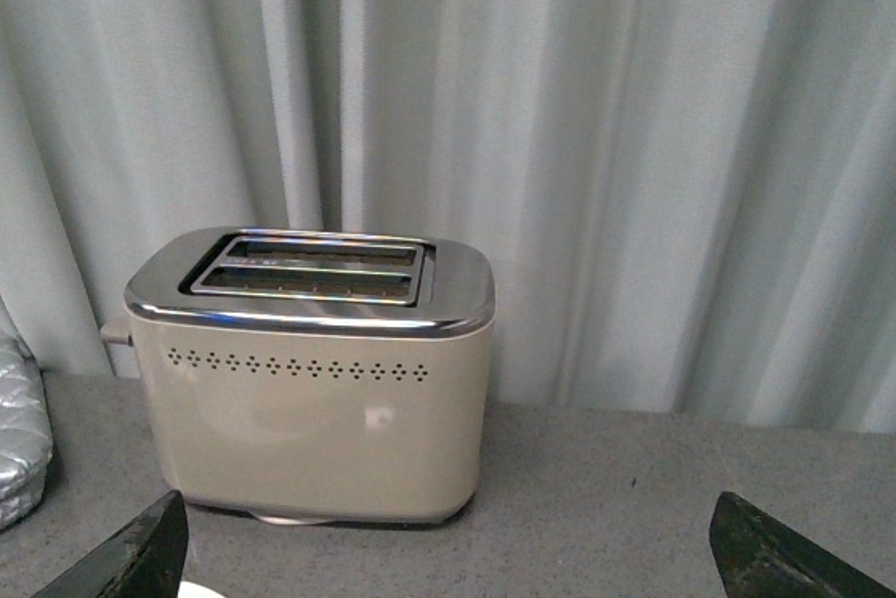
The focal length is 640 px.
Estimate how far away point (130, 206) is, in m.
0.59
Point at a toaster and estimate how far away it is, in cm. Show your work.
Location: (313, 364)
Edges: (140, 367), (486, 387)
Size in pixels = √((486 - 140)² + (387 - 367)²) = 347 px
Actual size ≈ 23.3 cm
Depth = focal length · actual size / size in pixels = 640 · 23.3 / 347 = 43.0 cm
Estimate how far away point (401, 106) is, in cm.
54.2
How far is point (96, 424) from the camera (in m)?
0.60
